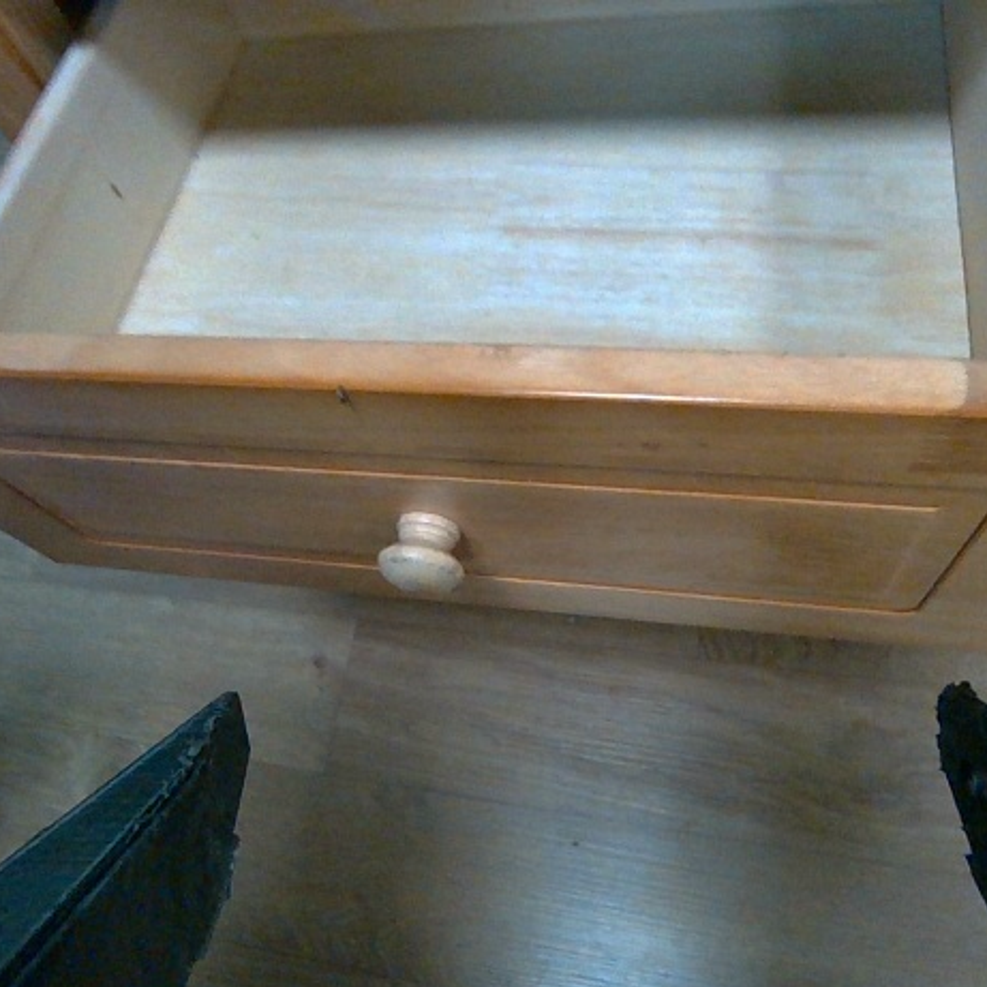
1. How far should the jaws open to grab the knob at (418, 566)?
The estimated width of the knob at (418, 566) is 0.020 metres.
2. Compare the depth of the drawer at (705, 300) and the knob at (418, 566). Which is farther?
Of the pair the drawer at (705, 300) and the knob at (418, 566), the one farther out is the drawer.
